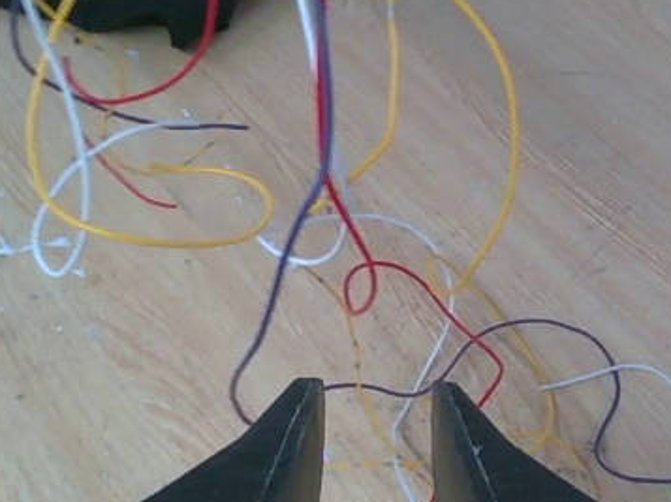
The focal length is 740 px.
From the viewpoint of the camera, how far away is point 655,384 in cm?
35.0

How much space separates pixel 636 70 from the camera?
0.49 meters

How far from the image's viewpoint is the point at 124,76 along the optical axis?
1.613 ft

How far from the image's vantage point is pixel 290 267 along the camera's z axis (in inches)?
15.70

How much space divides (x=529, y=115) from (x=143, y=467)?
12.06 inches

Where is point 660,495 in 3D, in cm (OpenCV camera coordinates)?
(14.8, 11.1, 31.7)

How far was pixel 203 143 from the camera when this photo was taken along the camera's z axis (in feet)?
1.49

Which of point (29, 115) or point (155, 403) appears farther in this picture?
point (29, 115)

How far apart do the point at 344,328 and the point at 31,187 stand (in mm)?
202

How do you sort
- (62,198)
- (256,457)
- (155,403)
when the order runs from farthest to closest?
(62,198) → (155,403) → (256,457)

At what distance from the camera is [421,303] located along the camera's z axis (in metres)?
0.38

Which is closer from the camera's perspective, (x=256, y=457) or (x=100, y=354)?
(x=256, y=457)

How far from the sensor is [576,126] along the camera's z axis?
18.01 inches

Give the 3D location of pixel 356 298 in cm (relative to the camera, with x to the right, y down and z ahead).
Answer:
(1.1, 2.5, 38.6)

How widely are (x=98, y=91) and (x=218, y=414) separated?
240 mm

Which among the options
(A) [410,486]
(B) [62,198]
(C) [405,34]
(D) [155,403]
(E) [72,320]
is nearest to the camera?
(A) [410,486]

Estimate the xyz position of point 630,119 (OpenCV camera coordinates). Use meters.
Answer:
(0.187, -0.083, 0.460)

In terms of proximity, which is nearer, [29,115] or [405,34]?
[29,115]

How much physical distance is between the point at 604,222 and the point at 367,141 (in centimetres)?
14.8

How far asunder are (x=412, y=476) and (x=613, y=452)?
0.314 ft

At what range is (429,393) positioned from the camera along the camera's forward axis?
35.2 centimetres

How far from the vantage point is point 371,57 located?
1.637 feet

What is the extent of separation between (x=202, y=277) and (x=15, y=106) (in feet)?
0.59
